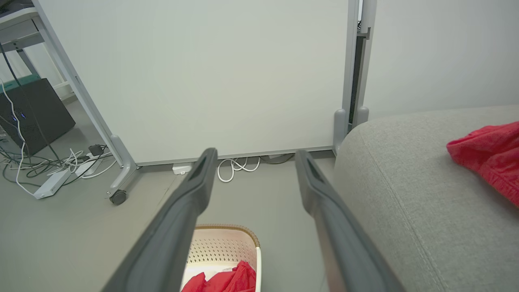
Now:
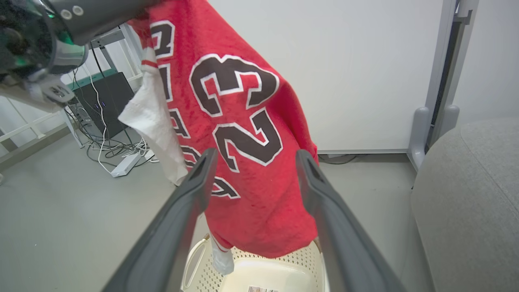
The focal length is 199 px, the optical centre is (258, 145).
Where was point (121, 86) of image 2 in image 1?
[45, 95]
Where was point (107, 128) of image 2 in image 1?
[27, 143]
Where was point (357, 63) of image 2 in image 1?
[283, 71]
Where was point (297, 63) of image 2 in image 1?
[231, 71]
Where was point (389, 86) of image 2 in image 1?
[312, 92]
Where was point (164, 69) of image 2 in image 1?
moved
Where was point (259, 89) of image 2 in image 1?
moved
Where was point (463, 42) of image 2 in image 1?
[366, 54]
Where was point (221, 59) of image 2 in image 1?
moved
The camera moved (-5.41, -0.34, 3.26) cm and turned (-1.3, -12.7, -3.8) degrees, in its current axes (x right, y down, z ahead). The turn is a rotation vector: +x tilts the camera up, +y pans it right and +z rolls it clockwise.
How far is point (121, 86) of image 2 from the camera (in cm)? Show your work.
In image 1: (45, 95)
Lens distortion: too large to triangulate
Depth ≈ 181.5 cm
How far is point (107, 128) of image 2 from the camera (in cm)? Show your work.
In image 1: (27, 143)
Lens distortion: too large to triangulate
Depth ≈ 166.7 cm
